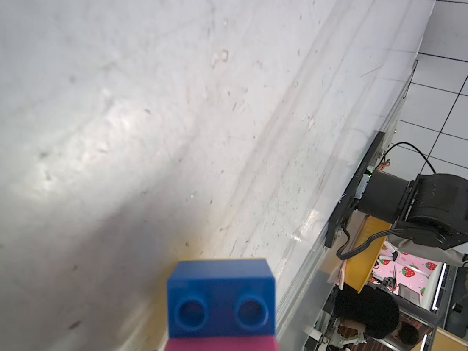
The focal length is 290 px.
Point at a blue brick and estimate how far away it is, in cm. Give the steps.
Pixel: (219, 292)
Edge pixels: (168, 300), (274, 296)
Span in pixels = sqrt((274 - 168)^2 + (300 - 296)^2) = 106 px
Real span ≈ 3.1 cm
Distance = focal length * real span / span in pixels = 290 * 3.1 / 106 = 8.5 cm
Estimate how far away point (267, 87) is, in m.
0.107
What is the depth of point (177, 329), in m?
0.080
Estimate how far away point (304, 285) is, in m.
0.389
